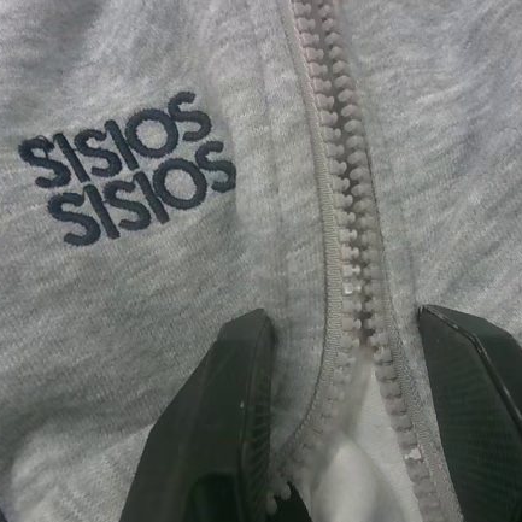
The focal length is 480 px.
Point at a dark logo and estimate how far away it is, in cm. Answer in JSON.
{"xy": [118, 193], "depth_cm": 10.2}
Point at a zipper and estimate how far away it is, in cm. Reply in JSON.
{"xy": [357, 295], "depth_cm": 10.2}
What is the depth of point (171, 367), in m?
0.099
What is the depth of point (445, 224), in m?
0.108
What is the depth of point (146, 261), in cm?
10.0
